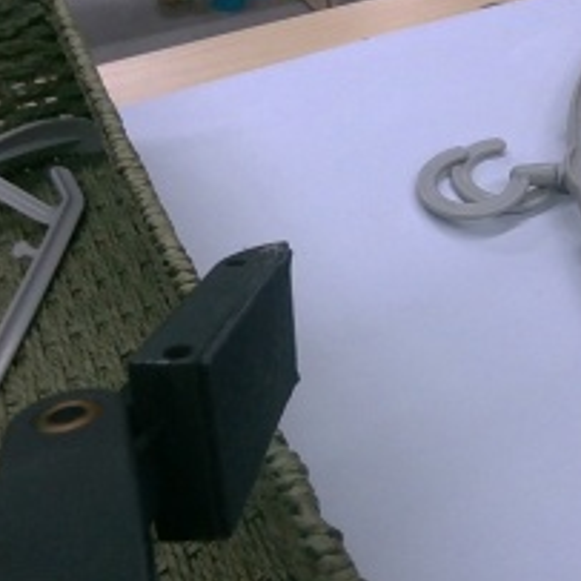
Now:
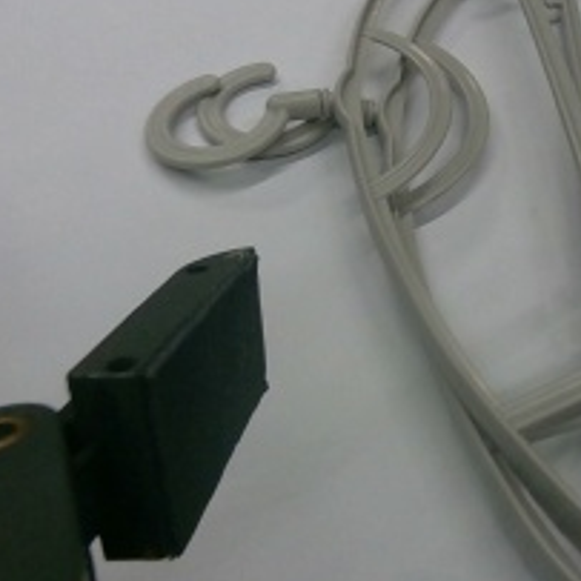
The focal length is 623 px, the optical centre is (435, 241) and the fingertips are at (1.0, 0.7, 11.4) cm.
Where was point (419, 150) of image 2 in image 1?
out of view
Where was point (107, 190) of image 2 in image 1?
[394, 233]
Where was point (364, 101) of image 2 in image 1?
out of view
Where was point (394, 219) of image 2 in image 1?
out of view
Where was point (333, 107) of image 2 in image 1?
[565, 177]
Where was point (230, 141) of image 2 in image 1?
[483, 200]
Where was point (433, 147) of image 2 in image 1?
out of view
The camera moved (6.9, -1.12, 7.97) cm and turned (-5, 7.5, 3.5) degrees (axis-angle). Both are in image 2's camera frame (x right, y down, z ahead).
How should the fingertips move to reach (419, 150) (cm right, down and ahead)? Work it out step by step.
In image 1: out of view, so can't triangulate
Estimated depth ≈ 28.2 cm
Right of the camera = (x − centre x) × depth ÷ focal length = (419 − 435) × 28.2 ÷ 623 = -0.7 cm
Down from the camera = (y − centre y) × depth ÷ focal length = (150 − 241) × 28.2 ÷ 623 = -4.1 cm
From the fingertips = (right, down, depth) − fingertips = (-0.7, -4.1, 28.2) − (1.0, 0.7, 11.4) = (-1.7, -4.8, 16.8) cm
Between the fingers? no
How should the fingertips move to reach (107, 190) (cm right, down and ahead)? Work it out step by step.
In image 1: (394, 233)
Lens distortion: small
Without the rotation = (394, 233) rotated by (5, -7.5, -3.5) degrees = (308, 183)
Shift in x = 308 − 107 = 201 px
Pixels from centre = 308 − 435 = -127 px
Depth = (focal length × move right − pixels from centre × move ahead) ÷ shift = (623 × 6.9 − (-127) × 7.97) ÷ 201 = (4298.7 − (-1012.19)) ÷ 201 = 5310.89 ÷ 201 = 26.4 cm
Right of the camera = (x − centre x) × depth ÷ focal length = (107 − 435) × 26.4 ÷ 623 = -13.9 cm
Down from the camera = (y − centre y) × depth ÷ focal length = (190 − 241) × 26.4 ÷ 623 = -2.2 cm
From the fingertips = (right, down, depth) − fingertips = (-13.9, -2.2, 26.4) − (1.0, 0.7, 11.4) = (-14.9, -2.9, 15.0) cm
Between the fingers? no
